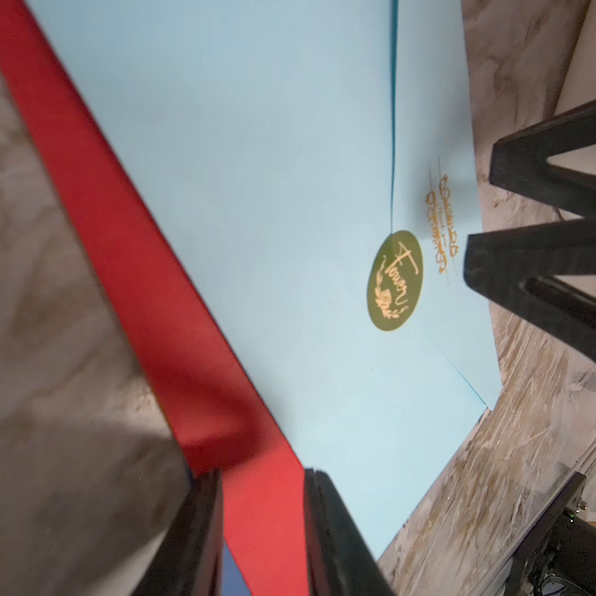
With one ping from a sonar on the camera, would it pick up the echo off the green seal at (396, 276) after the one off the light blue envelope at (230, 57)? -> yes
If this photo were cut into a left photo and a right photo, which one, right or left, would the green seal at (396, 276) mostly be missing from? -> left
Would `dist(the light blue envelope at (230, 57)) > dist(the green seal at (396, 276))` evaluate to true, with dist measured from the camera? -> no
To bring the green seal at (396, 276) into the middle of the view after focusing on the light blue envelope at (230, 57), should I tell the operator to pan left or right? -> right
